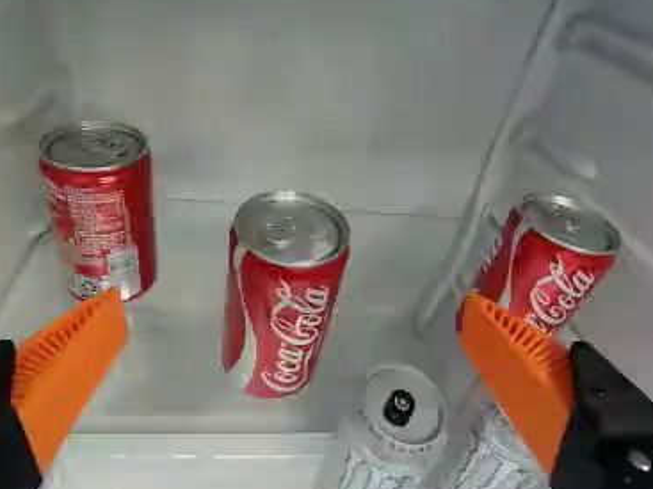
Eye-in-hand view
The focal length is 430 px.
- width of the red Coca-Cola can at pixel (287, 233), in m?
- 0.051 m
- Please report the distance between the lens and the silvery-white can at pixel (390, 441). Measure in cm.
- 24.3 cm
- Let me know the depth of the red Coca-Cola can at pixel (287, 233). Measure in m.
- 0.193 m
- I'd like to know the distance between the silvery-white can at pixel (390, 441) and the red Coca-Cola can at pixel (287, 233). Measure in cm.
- 14.5 cm
